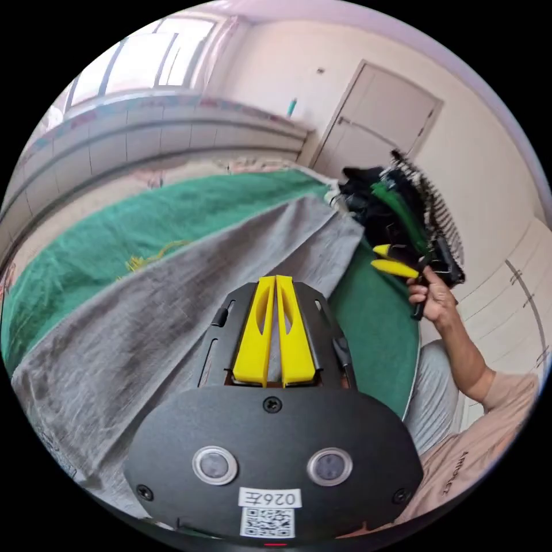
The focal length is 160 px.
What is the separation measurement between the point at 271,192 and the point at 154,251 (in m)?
0.404

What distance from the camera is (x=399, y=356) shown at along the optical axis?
27.0 centimetres

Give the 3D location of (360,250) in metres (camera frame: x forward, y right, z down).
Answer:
(0.459, 0.258, -0.092)

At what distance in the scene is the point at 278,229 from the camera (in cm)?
34.3

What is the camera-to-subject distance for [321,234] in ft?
1.314

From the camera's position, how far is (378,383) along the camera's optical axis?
0.223 m

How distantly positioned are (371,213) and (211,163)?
2.138 ft

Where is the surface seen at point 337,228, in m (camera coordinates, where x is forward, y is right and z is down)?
(0.450, 0.182, -0.155)

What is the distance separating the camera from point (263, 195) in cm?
46.5

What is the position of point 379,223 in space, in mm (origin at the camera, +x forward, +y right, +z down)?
(434, 325, -181)

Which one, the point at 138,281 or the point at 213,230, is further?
the point at 213,230

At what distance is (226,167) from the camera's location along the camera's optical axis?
562mm

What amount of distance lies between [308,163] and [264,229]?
2.447 m

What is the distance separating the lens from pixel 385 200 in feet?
1.302

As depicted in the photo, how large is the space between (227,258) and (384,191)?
522mm

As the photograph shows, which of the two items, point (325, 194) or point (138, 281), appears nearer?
point (138, 281)

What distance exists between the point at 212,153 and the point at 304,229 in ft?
4.258

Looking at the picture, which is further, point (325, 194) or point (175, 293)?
point (325, 194)

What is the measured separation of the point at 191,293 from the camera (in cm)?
19.8

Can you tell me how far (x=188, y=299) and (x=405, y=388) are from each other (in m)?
0.430

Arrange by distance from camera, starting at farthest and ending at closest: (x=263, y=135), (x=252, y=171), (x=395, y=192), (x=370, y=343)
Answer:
(x=263, y=135), (x=252, y=171), (x=395, y=192), (x=370, y=343)

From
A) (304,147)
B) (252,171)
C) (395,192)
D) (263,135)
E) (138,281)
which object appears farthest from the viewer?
(304,147)

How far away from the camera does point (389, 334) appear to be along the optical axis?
11.63 inches
